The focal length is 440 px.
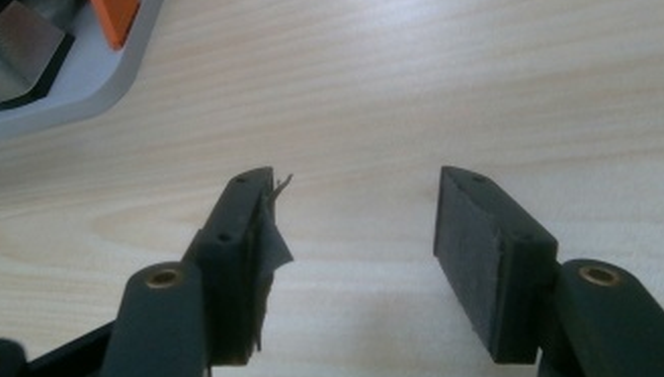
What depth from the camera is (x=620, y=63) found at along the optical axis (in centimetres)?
13.1

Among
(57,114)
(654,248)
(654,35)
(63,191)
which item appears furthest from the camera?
(57,114)

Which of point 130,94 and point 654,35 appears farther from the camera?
point 130,94

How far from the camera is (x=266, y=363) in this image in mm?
133

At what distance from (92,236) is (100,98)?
76 millimetres

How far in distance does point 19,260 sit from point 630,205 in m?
0.239

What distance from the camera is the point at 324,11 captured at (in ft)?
0.642

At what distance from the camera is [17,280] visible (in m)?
0.193

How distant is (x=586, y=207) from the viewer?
11.9 centimetres

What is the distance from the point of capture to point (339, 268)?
0.137 m

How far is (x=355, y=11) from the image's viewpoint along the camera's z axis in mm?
188

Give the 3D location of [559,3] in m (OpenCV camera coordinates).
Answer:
(0.077, -0.063, 0.149)

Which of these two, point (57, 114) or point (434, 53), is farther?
point (57, 114)

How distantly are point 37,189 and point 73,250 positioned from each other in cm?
5.7

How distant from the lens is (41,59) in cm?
23.4

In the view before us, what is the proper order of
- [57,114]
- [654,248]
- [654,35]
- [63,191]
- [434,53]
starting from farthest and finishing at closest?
[57,114]
[63,191]
[434,53]
[654,35]
[654,248]

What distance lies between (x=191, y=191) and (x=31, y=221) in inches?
3.81

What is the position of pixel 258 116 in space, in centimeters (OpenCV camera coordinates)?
(-3.1, -3.0, 18.1)

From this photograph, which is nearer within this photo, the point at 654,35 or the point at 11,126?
the point at 654,35

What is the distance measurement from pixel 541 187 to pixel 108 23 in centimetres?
21.6

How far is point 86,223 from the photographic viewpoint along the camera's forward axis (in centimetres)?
19.3

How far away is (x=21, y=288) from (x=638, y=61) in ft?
0.815

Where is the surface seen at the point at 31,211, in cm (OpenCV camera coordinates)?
(-15.0, 1.2, 21.4)
